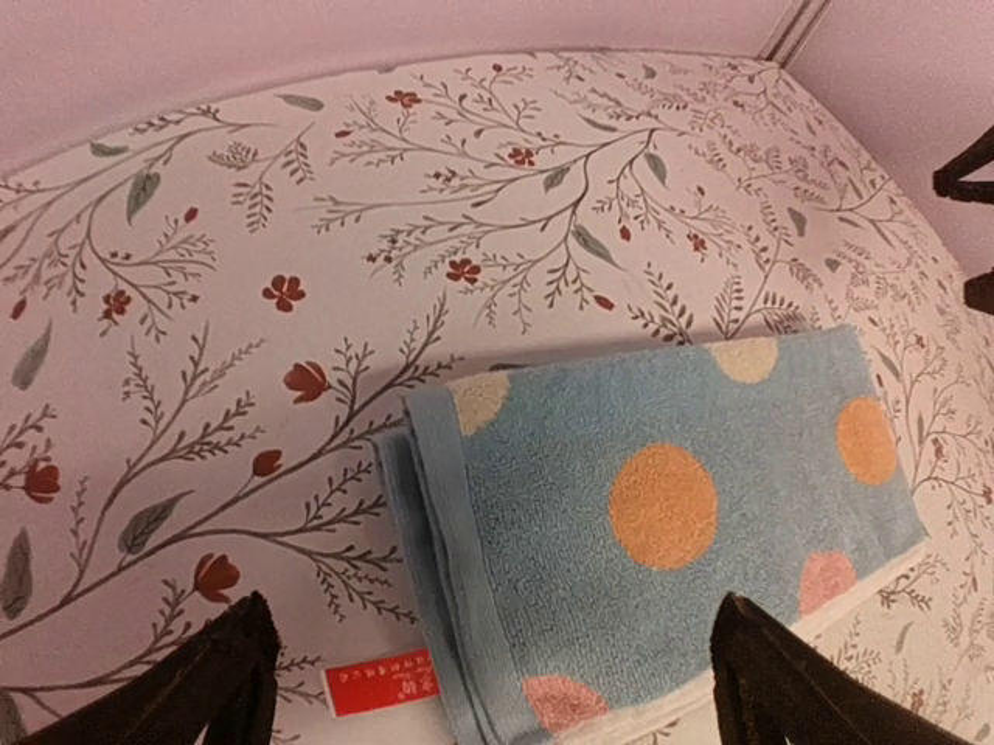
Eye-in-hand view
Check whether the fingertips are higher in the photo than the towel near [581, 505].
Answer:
No
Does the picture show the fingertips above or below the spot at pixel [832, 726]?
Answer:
Above
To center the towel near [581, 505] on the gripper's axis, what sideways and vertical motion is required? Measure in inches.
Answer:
Right: 1.1 in; down: 1.0 in
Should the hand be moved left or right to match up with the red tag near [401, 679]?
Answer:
Left
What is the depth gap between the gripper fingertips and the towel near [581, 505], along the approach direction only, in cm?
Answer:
Roughly 6.8 cm
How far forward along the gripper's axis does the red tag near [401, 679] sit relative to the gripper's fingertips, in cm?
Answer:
Roughly 2.3 cm
